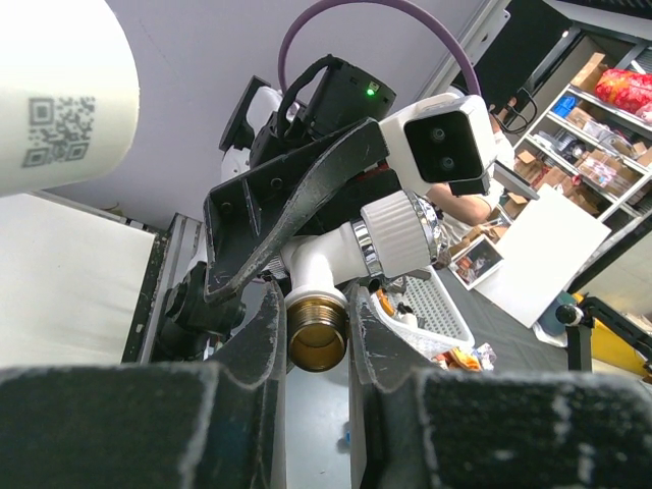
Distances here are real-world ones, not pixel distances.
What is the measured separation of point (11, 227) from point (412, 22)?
0.681 metres

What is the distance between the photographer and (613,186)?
11.063 ft

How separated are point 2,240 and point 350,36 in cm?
59.3

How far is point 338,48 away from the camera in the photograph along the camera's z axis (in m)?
0.641

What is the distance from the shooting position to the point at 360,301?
0.425 ft

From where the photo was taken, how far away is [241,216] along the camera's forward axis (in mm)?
212

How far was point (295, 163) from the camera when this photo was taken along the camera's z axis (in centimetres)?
21.6

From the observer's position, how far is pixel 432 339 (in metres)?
0.770

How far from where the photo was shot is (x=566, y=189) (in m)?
3.626

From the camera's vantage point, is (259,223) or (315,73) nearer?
(259,223)

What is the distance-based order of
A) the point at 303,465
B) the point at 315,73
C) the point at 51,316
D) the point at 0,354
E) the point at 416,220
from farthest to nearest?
1. the point at 51,316
2. the point at 0,354
3. the point at 315,73
4. the point at 416,220
5. the point at 303,465

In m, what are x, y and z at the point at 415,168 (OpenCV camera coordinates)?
(0.053, -0.049, 0.248)

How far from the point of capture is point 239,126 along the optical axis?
570 mm

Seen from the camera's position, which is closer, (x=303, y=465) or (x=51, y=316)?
(x=303, y=465)

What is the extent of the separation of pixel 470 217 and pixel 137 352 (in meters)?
1.133

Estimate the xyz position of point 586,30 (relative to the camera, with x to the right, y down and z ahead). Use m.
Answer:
(2.620, -2.220, 4.024)

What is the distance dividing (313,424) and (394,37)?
0.692 meters

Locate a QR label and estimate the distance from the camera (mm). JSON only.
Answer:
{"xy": [61, 102], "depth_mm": 59}
